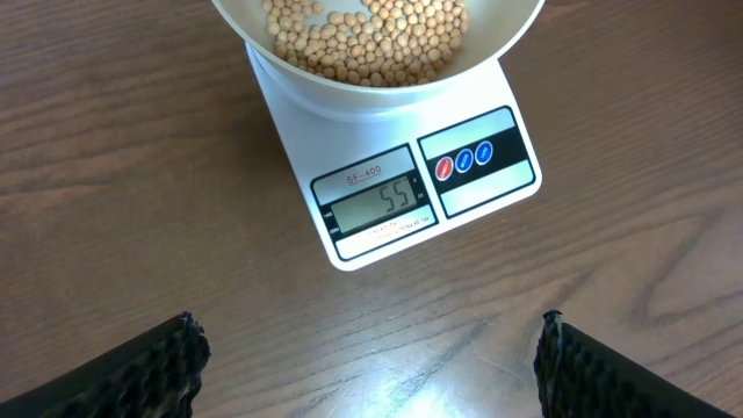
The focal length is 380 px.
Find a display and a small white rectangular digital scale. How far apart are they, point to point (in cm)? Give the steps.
Display: at (386, 199), depth ≈ 24.3 cm
Small white rectangular digital scale: at (406, 172), depth ≈ 24.5 cm
Difference in the image plane ≈ 2.2 cm
Depth difference = 24.5 − 24.3 = 0.2 cm
Total distance = √(difference in the image plane² + depth difference²) = √(2.2² + 0.2²) = 2.2 cm
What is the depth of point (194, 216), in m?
0.25
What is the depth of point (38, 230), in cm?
24.1
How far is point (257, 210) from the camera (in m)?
0.25
